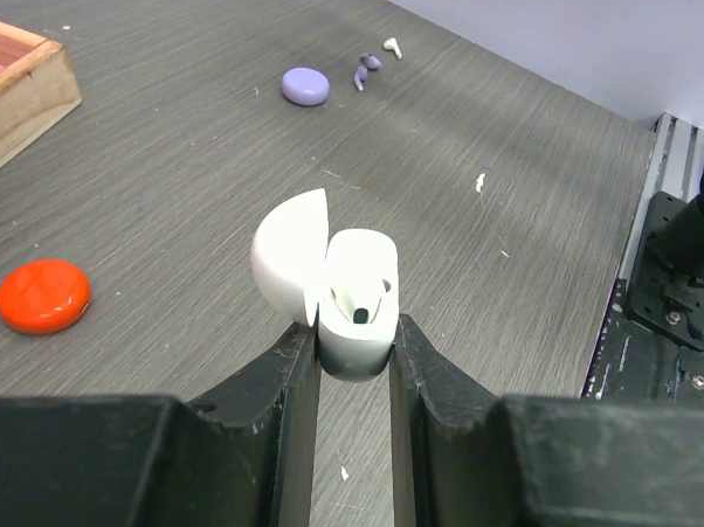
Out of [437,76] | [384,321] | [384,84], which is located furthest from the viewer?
[437,76]

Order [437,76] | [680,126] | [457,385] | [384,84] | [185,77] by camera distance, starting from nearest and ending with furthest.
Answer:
1. [457,385]
2. [185,77]
3. [384,84]
4. [437,76]
5. [680,126]

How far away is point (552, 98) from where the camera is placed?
0.59 metres

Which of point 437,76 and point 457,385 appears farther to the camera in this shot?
point 437,76

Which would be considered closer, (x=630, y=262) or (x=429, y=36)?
(x=630, y=262)

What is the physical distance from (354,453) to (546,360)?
0.540ft

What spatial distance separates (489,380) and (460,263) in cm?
10.4

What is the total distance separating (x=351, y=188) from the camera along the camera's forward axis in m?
0.41

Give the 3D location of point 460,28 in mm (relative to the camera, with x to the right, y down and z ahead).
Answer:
(164, -355, 689)

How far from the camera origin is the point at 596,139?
0.55m

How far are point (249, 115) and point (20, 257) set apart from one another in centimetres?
23.4

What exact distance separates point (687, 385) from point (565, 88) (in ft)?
1.58

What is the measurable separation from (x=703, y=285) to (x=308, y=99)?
16.11 inches

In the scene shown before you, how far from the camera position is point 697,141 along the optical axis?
59.6 centimetres

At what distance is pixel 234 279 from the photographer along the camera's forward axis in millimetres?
330

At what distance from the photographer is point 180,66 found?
47.5 centimetres

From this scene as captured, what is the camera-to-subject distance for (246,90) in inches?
18.53

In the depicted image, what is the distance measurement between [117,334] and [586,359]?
33.4cm

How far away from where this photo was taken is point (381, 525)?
25.0 centimetres

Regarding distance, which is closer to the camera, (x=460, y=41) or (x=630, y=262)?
(x=630, y=262)

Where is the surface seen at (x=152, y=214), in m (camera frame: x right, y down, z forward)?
(-0.153, -0.038, 0.351)

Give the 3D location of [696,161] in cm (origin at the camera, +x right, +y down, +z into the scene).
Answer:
(43.2, -12.8, 56.3)

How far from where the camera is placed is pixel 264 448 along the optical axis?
0.06m
